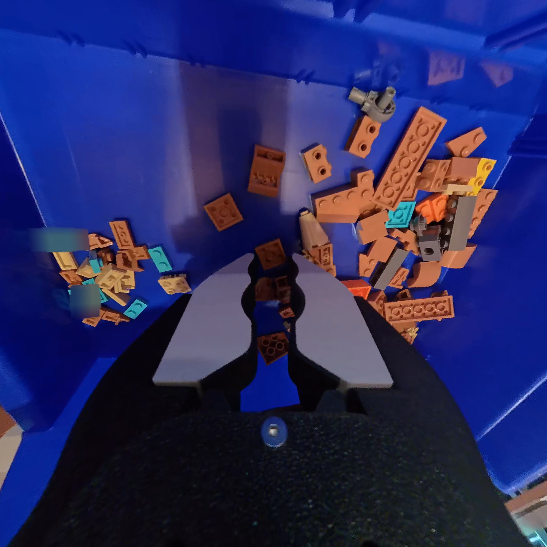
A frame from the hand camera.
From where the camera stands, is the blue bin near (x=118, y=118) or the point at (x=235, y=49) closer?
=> The nearer one is the point at (x=235, y=49).
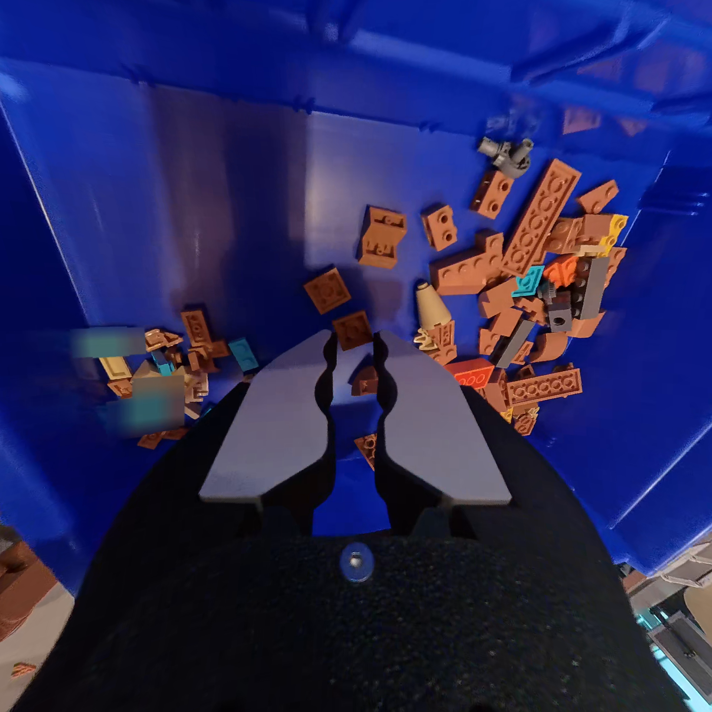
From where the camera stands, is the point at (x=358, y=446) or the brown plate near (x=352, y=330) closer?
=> The nearer one is the brown plate near (x=352, y=330).
